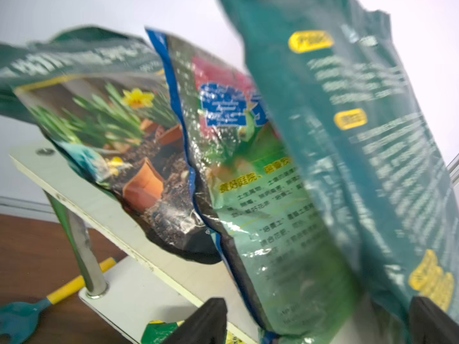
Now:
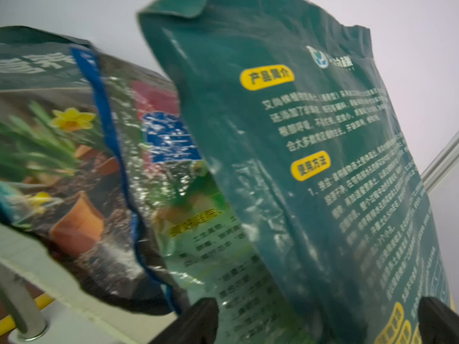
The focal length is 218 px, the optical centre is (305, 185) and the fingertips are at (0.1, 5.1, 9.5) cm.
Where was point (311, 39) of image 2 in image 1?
[341, 18]
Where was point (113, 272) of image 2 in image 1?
[171, 226]
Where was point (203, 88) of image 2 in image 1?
[261, 47]
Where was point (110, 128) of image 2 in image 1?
[175, 96]
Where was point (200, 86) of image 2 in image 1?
[259, 45]
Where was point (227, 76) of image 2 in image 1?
[279, 37]
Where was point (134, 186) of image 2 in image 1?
[193, 145]
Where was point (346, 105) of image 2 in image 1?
[375, 75]
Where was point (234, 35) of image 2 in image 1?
[282, 5]
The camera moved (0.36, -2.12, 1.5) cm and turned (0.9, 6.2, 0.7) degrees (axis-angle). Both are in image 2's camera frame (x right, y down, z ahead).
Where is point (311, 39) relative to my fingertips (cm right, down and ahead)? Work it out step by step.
In image 1: (341, 18)
Lens distortion: small, but non-square pixels can throw off triangulation
Estimated depth: about 13.9 cm
Right of the camera: about 0.3 cm
Down from the camera: about -8.7 cm
Offset = (right, down, depth) - fingertips = (0.3, -8.7, 13.9) - (0.1, 5.1, 9.5) = (0.2, -13.8, 4.4) cm
Between the fingers? no
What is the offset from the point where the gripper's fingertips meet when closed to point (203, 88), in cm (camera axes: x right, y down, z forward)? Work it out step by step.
In image 1: (261, 47)
Lens distortion: small, but non-square pixels can throw off triangulation
Estimated depth: about 8.2 cm
Right of the camera: about -3.9 cm
Down from the camera: about -3.4 cm
Offset = (right, down, depth) - fingertips = (-3.9, -3.4, 8.2) - (0.1, 5.1, 9.5) = (-4.0, -8.5, -1.3) cm
Between the fingers? no
